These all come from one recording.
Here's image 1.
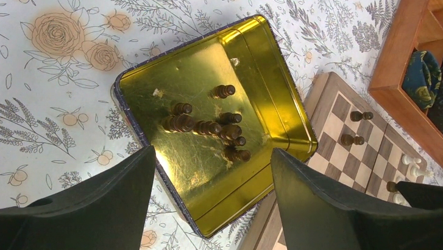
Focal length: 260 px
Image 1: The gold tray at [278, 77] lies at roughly 293mm from the camera.
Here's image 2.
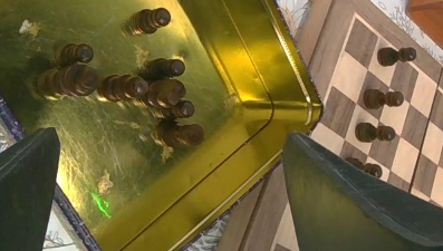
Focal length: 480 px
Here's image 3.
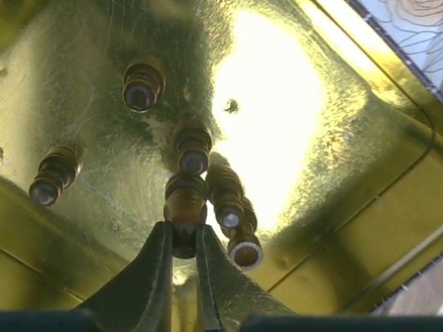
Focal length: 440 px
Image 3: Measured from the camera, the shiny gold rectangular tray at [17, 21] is 156mm away.
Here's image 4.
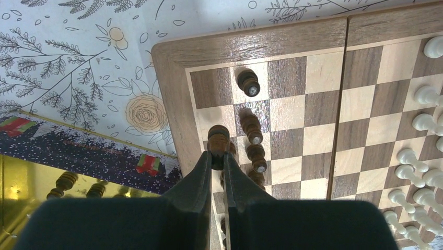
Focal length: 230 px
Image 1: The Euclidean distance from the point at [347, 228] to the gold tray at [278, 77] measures 243mm.
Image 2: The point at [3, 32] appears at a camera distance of 247mm.
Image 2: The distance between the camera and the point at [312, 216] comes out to 124mm.
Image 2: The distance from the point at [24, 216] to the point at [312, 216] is 71mm.
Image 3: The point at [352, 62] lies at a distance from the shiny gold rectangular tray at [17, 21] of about 127mm.
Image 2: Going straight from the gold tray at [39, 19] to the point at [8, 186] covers 180mm.
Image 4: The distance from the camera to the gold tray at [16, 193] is 235mm.
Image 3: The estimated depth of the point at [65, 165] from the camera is 170mm.
